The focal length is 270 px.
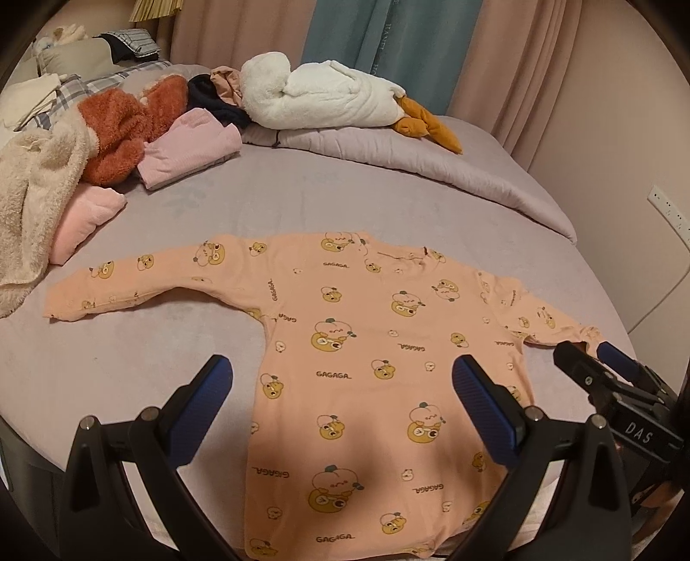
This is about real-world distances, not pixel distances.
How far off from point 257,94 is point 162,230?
15.77 inches

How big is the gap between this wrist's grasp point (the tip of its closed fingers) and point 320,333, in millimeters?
156

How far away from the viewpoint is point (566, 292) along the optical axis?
47.3 centimetres

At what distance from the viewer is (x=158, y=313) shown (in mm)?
249

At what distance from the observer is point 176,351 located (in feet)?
0.750

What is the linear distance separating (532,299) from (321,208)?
43.4 cm

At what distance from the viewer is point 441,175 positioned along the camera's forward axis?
25.64 inches

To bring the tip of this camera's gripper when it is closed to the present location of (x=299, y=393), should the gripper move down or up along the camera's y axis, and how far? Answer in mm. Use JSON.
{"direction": "down", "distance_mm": 68}

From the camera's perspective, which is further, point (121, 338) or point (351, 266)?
point (351, 266)

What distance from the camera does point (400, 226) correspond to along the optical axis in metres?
0.475

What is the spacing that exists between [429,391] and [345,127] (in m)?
0.663

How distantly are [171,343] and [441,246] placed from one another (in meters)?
0.446

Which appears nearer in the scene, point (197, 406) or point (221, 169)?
point (197, 406)

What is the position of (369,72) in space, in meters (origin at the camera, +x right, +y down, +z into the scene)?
(0.116, -1.063, 1.022)

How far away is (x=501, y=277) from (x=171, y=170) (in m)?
0.662

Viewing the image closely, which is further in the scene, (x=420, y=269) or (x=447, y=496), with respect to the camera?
(x=420, y=269)

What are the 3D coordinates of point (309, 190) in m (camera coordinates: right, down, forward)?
(-0.072, -0.185, 0.498)

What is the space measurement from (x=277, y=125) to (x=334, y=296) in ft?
1.638

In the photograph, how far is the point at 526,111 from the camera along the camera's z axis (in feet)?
3.438

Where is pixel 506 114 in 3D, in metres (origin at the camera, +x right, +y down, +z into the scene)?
(0.936, -0.992, 1.104)

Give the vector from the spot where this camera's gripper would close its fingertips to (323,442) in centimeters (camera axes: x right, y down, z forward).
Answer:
(-2.0, 10.5, 7.1)

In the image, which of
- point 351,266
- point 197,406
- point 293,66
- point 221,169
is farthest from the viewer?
point 293,66

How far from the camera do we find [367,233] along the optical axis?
41.7 cm

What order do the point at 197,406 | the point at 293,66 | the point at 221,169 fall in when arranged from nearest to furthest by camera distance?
1. the point at 197,406
2. the point at 221,169
3. the point at 293,66

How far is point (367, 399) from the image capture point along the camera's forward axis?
24.0cm

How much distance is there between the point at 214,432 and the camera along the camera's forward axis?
7.37 inches

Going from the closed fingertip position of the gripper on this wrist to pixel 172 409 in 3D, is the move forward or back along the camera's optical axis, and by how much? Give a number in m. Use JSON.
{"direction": "back", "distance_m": 0.064}
